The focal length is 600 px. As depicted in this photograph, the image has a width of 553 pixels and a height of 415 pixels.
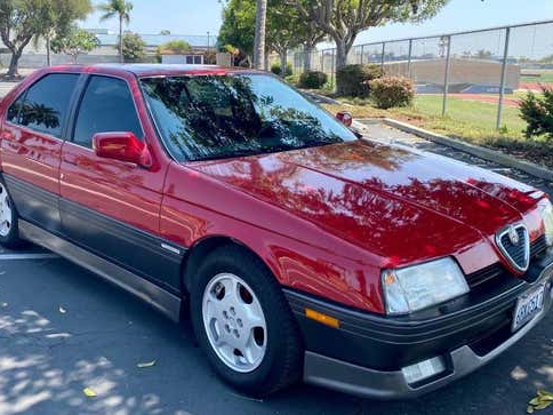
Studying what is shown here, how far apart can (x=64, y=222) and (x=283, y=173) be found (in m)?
1.87

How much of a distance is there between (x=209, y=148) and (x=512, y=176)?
606cm

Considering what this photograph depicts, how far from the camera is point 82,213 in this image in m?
4.07

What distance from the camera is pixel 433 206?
308cm

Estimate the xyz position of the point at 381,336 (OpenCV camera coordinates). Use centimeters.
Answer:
(43, 54, 251)

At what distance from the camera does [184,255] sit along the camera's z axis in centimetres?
332

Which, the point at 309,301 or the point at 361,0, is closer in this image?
the point at 309,301

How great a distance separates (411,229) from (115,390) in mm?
1750

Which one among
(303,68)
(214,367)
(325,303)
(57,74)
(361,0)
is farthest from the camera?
(303,68)

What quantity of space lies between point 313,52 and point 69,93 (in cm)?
3263

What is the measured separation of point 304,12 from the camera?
84.8 ft

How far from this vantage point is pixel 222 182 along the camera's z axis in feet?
10.5

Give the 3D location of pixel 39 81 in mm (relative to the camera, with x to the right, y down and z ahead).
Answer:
(-1995, -1058, 4975)

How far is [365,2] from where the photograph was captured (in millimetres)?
26718

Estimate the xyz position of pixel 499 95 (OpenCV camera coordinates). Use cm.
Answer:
(471, -236, 1283)

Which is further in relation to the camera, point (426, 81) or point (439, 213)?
point (426, 81)

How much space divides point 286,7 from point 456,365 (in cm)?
2777

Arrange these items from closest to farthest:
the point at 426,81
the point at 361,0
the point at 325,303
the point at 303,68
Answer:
the point at 325,303, the point at 426,81, the point at 361,0, the point at 303,68

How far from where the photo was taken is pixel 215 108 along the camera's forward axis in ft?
13.1

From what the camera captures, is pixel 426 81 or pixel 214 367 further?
pixel 426 81

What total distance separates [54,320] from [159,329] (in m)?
0.73

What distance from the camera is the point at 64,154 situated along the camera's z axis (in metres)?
4.21

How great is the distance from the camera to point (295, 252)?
2.73 metres
